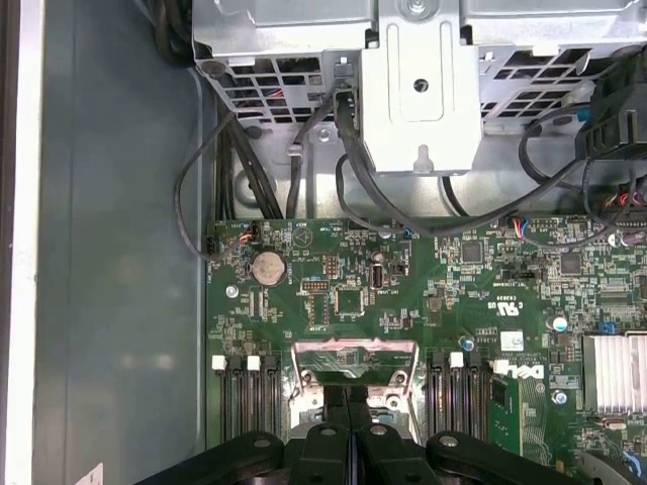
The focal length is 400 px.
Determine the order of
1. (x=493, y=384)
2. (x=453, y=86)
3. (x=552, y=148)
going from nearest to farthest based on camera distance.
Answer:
(x=453, y=86) → (x=493, y=384) → (x=552, y=148)

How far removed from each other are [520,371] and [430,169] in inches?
5.76

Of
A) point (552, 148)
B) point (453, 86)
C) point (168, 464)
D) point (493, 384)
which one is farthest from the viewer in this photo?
point (552, 148)

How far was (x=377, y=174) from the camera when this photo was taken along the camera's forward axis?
0.557 ft

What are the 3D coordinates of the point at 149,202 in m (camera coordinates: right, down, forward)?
(-0.079, -0.021, 0.185)

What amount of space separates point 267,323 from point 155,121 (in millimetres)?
129

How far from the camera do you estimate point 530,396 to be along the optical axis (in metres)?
0.234

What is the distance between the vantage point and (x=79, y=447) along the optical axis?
13.4 centimetres

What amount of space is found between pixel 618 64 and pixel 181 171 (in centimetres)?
21.7

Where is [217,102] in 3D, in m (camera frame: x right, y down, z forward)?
(-0.067, -0.094, 0.259)

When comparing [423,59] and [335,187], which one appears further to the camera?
[335,187]

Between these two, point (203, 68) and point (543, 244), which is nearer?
point (203, 68)

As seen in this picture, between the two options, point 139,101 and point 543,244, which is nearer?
point 139,101

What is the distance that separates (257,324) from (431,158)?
145mm

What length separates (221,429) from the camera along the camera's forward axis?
0.242 metres

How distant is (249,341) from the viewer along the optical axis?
246 mm

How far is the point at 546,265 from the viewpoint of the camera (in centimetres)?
23.8

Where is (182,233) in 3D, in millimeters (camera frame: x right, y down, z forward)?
(-73, -7, 211)

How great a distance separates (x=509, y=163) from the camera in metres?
0.256

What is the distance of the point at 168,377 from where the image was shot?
0.202 m

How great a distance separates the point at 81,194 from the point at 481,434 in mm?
232

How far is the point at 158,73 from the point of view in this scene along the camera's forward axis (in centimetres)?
19.4

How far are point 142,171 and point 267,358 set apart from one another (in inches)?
4.76
